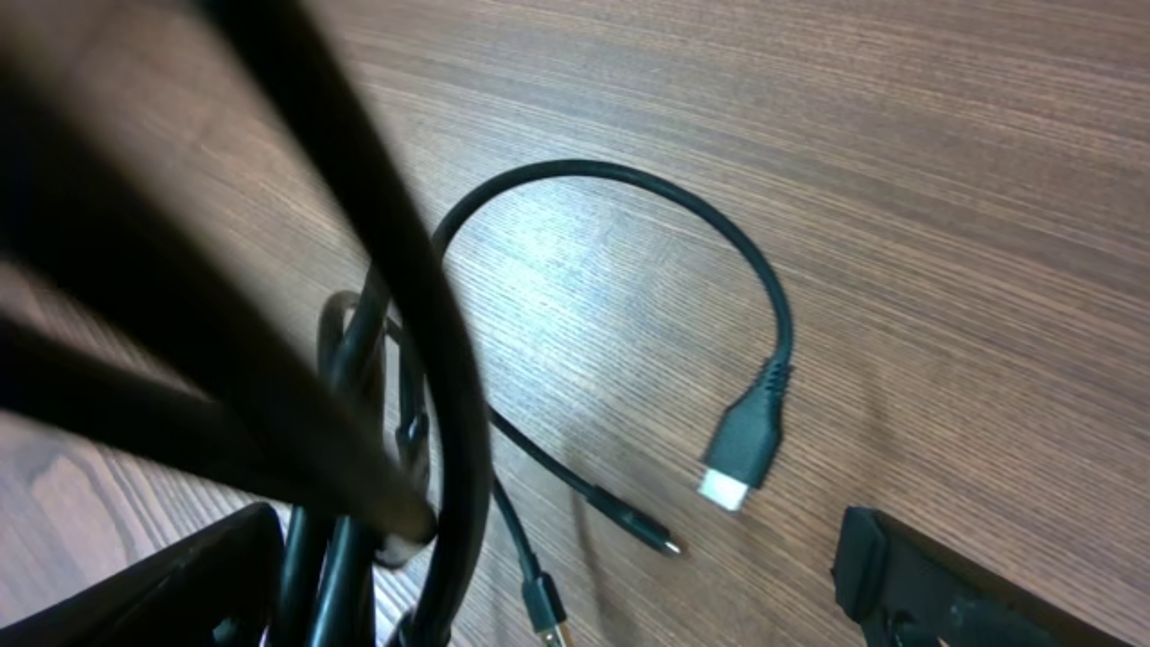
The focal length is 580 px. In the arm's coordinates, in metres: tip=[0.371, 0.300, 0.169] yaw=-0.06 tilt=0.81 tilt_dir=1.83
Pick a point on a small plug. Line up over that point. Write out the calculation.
Small plug: at (636, 522)
Where the gripper would land: (700, 527)
Gap right in the image: about -0.028 m
Gap up in the image: about 0.002 m
Image right, in the arm's axes = (cos(yaw), sin(yaw)) = (cos(-0.06), sin(-0.06)) = (0.998, -0.060)
Image up, in the arm's axes = (-sin(yaw), cos(yaw)) = (0.060, 0.998)
Move = gap right * image right + gap up * image up = -0.028 * (0.998, -0.060) + 0.002 * (0.060, 0.998) = (-0.028, 0.004) m
Goal = tip + move = (0.371, 0.300) + (-0.028, 0.004) = (0.343, 0.304) m
Distance to move = sqrt((-0.028)^2 + 0.004^2) = 0.028 m
Lined up to begin with (within 0.02 m)? 0.028 >= 0.02, so no
